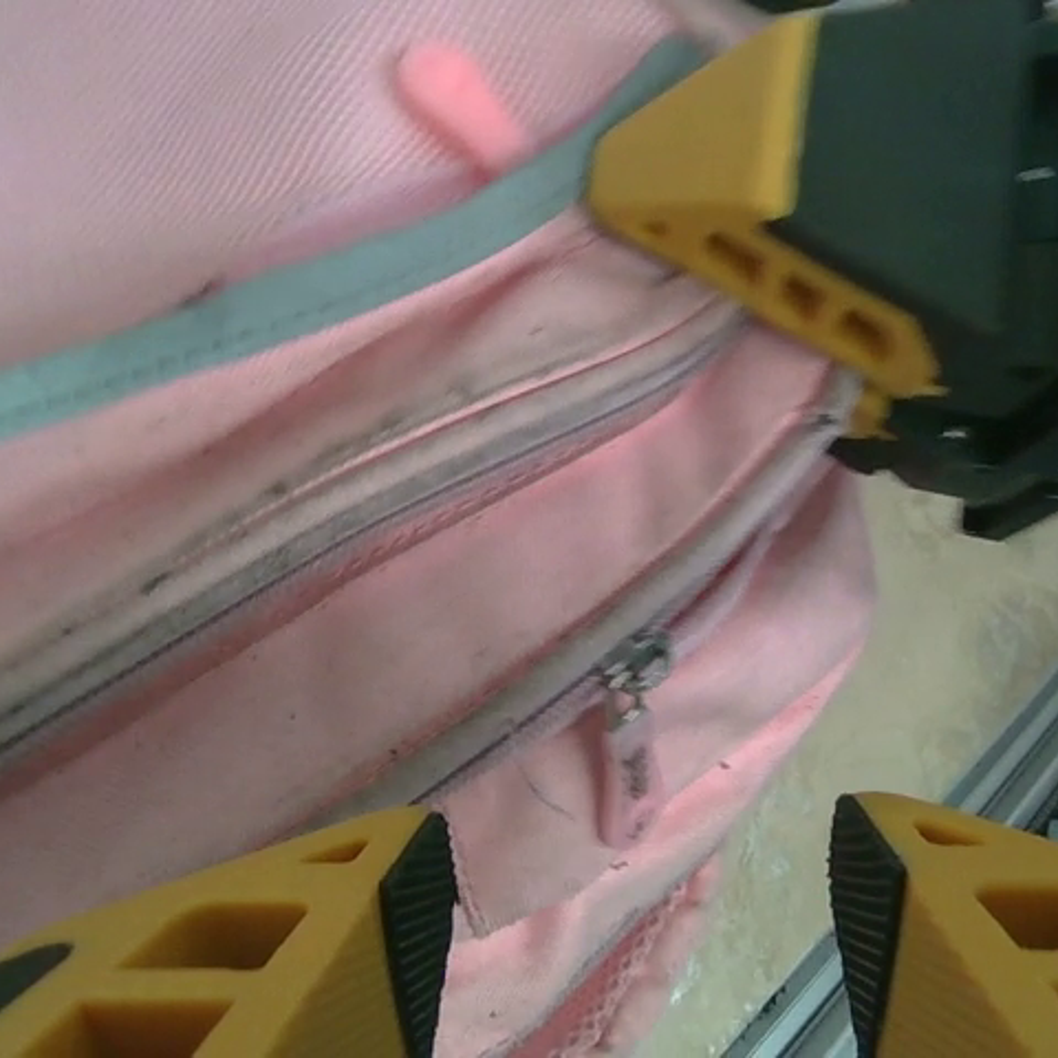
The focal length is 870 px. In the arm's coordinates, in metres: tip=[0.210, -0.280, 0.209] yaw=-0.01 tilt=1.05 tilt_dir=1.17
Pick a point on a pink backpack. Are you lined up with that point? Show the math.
Pink backpack: at (358, 486)
Where the gripper would land if it went straight down: (458, 883)
Gap right in the picture ~ -0.031 m
Gap up in the picture ~ 0.046 m
Picture right, in the arm's axes = (cos(yaw), sin(yaw)) = (cos(-0.01), sin(-0.01)) = (1.000, -0.010)
Picture up, in the arm's axes = (-sin(yaw), cos(yaw)) = (0.010, 1.000)
Move = gap right * picture right + gap up * picture up = -0.031 * (1.000, -0.010) + 0.046 * (0.010, 1.000) = (-0.031, 0.046) m
Goal = tip + move = (0.210, -0.280) + (-0.031, 0.046) = (0.179, -0.234) m
Distance to move = sqrt((-0.031)**2 + 0.046**2) = 0.055 m
Lined up (within 0.02 m)? 0.055 >= 0.02, so no
